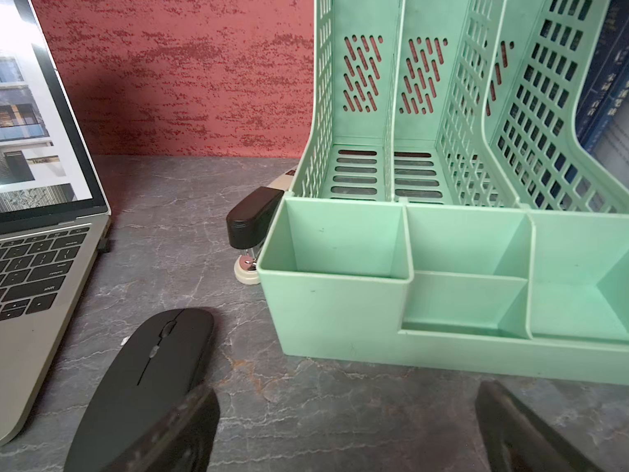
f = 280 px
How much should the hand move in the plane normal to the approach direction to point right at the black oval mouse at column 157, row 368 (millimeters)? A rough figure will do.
left by 121 / down by 60

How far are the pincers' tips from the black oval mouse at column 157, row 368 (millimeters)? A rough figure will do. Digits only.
149

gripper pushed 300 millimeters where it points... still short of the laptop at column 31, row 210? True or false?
False.

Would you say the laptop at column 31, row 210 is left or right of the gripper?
left

